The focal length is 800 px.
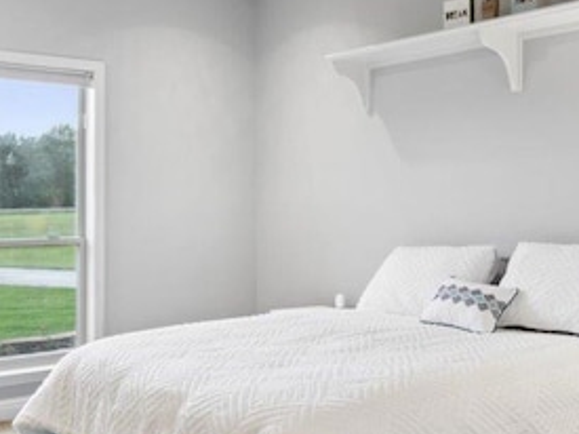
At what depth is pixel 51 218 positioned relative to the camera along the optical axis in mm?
4678

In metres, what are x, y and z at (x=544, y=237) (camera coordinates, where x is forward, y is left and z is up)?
(3.73, -1.16, -0.09)

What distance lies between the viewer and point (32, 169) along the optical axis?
4607mm

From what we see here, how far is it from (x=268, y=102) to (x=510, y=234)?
82.1 inches

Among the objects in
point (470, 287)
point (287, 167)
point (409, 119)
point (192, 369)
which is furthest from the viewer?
point (287, 167)

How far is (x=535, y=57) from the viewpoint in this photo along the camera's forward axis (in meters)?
3.77

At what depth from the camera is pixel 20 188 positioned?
14.9 feet

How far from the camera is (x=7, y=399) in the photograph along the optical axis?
4419 millimetres

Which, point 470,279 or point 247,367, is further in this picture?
point 470,279

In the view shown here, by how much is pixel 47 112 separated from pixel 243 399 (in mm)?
2980

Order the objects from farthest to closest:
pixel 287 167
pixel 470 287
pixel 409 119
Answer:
pixel 287 167
pixel 409 119
pixel 470 287

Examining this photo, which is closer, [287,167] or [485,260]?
[485,260]

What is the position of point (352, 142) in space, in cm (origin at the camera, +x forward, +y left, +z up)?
(474, -37, 44)

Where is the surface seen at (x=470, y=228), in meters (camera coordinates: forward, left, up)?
(4.07, -0.91, -0.06)

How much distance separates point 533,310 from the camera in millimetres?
3300

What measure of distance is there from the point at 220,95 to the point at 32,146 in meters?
1.30

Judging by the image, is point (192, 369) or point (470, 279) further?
point (470, 279)

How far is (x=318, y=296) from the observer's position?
4.99 m

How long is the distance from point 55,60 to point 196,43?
3.29 feet

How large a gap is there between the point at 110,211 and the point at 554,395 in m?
2.96

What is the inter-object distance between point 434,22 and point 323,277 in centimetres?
167

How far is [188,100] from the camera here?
5.13 meters

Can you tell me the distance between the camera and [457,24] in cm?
385
